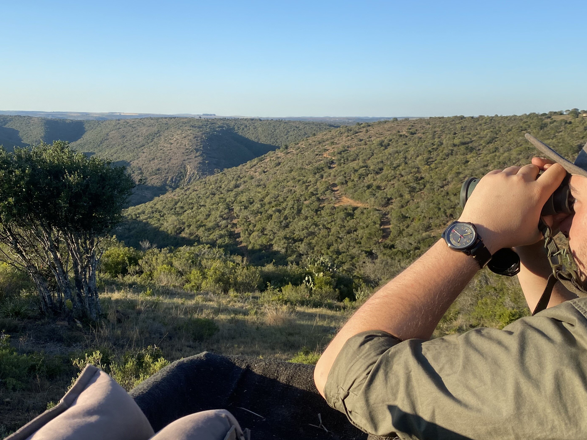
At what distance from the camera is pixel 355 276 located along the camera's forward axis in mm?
16871

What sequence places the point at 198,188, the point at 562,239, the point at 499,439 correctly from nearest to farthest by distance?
the point at 499,439 → the point at 562,239 → the point at 198,188

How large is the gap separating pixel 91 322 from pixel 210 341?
2.05 metres

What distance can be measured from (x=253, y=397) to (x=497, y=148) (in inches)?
1032

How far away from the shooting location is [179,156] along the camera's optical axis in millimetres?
60272

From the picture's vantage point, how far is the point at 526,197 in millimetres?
1156

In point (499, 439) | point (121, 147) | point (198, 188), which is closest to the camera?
point (499, 439)

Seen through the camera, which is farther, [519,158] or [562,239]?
[519,158]

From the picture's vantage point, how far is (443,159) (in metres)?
26.5

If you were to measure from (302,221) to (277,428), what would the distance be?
869 inches

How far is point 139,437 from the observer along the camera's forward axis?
1141 millimetres

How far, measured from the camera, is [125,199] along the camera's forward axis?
7909 mm

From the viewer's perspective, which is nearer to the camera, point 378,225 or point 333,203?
point 378,225

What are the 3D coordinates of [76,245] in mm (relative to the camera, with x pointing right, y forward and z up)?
(-3639, 7565, -416)

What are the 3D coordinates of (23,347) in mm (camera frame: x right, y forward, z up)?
(-3430, 5790, -1610)

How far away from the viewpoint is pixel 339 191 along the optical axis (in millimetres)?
27670

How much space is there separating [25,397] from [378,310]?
436 centimetres

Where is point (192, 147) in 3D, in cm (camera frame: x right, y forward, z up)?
(-1404, 6239, 1007)

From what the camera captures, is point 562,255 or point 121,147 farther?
point 121,147

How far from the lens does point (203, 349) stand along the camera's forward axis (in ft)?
21.8

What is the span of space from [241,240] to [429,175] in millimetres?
10617

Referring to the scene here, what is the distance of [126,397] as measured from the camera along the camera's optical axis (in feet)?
3.89

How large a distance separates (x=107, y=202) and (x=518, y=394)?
7.42 meters
